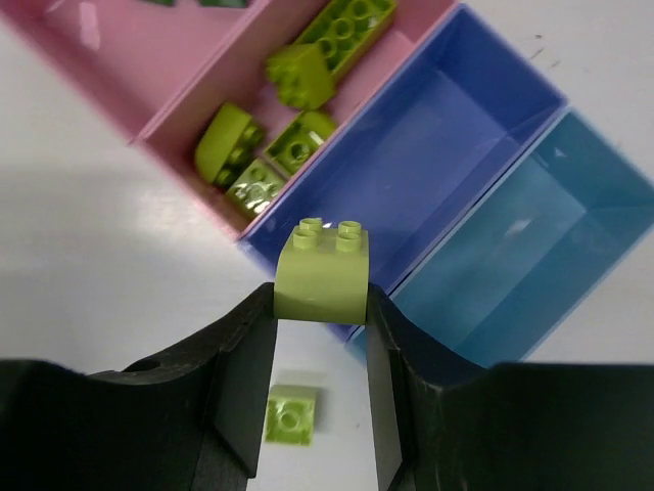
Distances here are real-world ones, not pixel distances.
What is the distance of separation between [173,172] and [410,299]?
0.549ft

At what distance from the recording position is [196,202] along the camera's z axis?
0.654ft

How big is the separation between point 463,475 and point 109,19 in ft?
1.09

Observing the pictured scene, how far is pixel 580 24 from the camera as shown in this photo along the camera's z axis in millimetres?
266

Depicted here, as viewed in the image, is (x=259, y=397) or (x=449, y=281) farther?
(x=449, y=281)

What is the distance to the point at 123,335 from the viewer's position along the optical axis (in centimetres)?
28.0

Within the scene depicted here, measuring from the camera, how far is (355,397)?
277 mm

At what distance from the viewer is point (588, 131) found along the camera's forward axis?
20.1 cm

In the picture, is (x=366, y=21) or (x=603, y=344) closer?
(x=366, y=21)

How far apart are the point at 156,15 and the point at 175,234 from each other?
149 millimetres

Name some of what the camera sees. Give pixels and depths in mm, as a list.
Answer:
- periwinkle blue bin [439,133]: 266 mm
- lime brick [322,276]: 137 mm

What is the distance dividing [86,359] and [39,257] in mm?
80

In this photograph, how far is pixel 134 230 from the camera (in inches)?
10.94

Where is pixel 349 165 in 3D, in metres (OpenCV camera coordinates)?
(0.009, -0.052, 0.269)

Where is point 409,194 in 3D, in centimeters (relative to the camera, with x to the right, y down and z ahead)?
(4.9, -3.2, 26.9)

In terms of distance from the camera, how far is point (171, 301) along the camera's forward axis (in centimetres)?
27.9

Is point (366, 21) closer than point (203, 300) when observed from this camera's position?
Yes

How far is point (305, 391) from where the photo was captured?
27.1 cm
